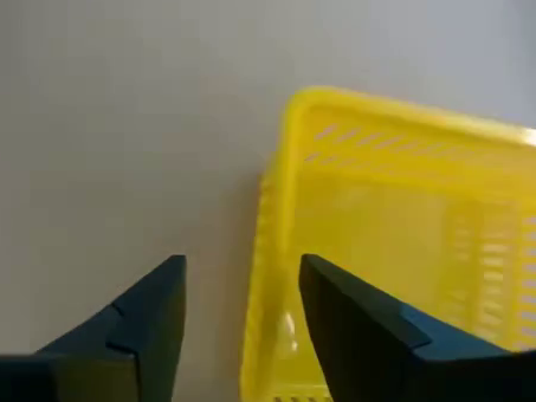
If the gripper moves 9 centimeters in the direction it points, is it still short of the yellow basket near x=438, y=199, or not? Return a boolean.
False
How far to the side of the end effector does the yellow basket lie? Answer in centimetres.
8.5 centimeters right.
